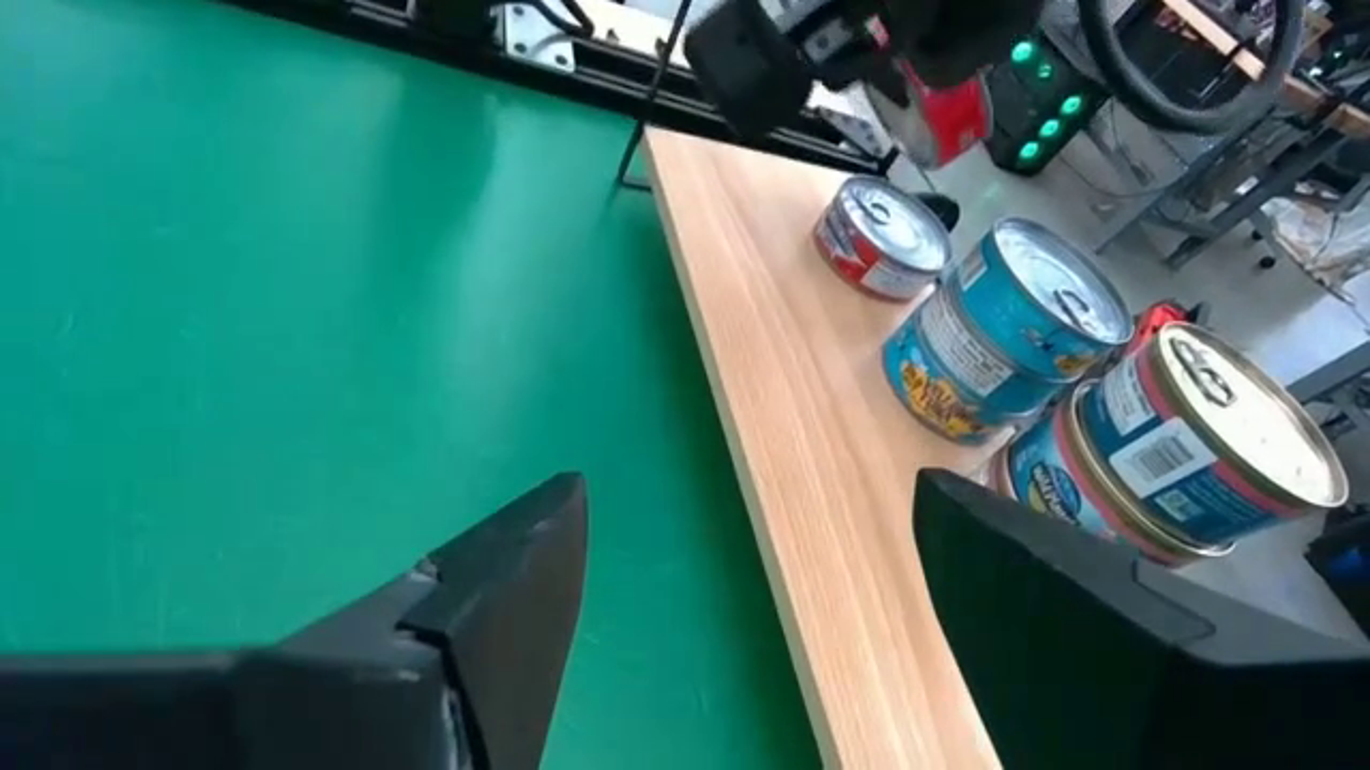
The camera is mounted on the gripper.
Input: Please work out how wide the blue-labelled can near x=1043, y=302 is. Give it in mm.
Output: 77 millimeters
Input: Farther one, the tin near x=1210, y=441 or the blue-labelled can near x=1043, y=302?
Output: the blue-labelled can
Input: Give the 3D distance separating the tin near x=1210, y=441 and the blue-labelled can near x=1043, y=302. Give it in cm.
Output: 9.5 centimeters
